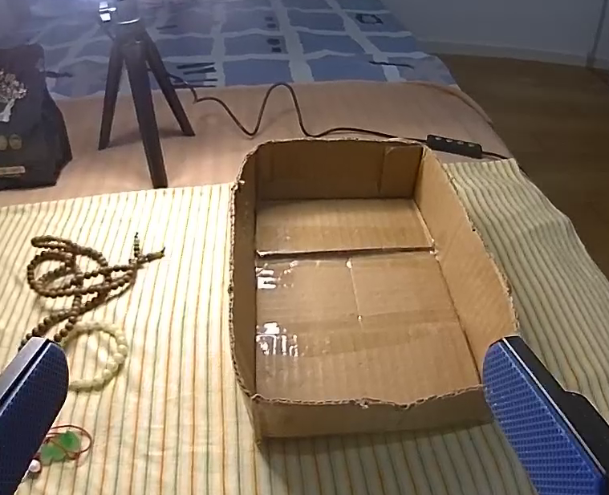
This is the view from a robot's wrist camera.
* **measured depth of point [34, 348] (m):** 0.09
* **nearer of point [151, 141] and point [586, 152]:** point [151, 141]
* **greater camera distance (point [119, 166], point [59, 352]):** point [119, 166]
* **point [475, 405] camera distance (m):** 0.27
* **lens-to-point [554, 0] distance (m):** 1.65
* **straight-line distance point [151, 141] to point [554, 0] (m):** 1.88
* **point [119, 166] / point [586, 152] distance (m):** 1.28
